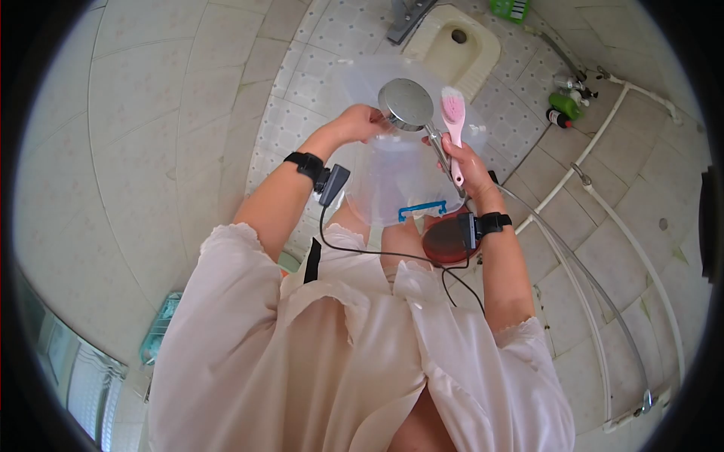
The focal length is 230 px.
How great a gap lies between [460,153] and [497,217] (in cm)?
13.6

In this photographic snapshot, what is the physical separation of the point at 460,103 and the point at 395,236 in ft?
1.389

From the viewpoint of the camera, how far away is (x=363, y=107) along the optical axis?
0.401 m

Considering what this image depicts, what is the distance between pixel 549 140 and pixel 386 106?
1.026 meters

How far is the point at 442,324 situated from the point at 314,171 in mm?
270

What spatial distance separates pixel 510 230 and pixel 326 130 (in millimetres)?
364

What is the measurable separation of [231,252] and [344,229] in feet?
1.313

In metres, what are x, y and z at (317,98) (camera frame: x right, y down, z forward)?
(-0.229, -0.597, 0.946)

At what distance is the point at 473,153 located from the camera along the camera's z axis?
15.65 inches

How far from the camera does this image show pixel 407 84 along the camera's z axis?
35.8 cm

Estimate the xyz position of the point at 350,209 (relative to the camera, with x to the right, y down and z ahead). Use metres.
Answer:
(-0.050, -0.049, 0.698)

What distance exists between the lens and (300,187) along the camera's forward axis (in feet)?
1.043

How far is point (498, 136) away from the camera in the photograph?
3.110 feet

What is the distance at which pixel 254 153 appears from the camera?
1.156 m

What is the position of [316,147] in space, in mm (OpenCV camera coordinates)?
(-76, -121, 335)

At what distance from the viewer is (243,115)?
82.7 cm

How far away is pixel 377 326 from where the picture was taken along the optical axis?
219 mm

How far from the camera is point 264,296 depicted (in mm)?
187
